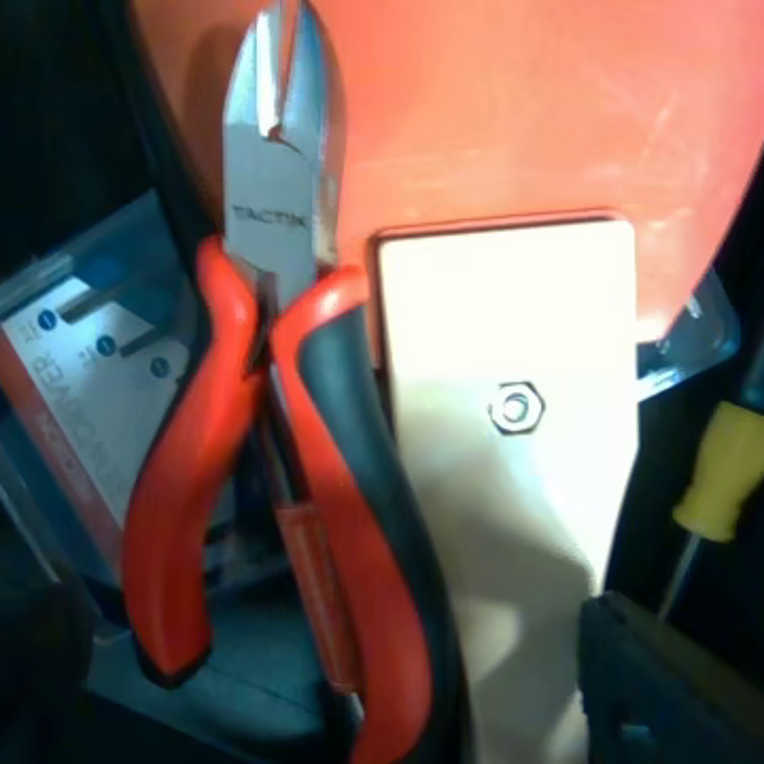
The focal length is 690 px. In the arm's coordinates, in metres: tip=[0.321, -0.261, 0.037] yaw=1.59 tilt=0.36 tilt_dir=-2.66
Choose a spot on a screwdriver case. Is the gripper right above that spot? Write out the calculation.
Screwdriver case: at (58, 368)
Where the gripper would land: (332, 625)
Offset right in the image ≈ -0.063 m
Offset up in the image ≈ 0.029 m
Image right, in the arm's axes = (cos(yaw), sin(yaw)) = (cos(1.59), sin(1.59)) = (-0.019, 1.000)
Image up, in the arm's axes = (-sin(yaw), cos(yaw)) = (-1.000, -0.019)
Move = offset right · image right + offset up · image up = -0.063 · (-0.019, 1.000) + 0.029 · (-1.000, -0.019) = (-0.028, -0.064) m
Target = tip + move = (0.321, -0.261) + (-0.028, -0.064) = (0.293, -0.325) m
Distance to move = √((-0.028)² + (-0.064)²) = 0.070 m
Lined up (within 0.02 m)? 0.070 ≥ 0.02, so no
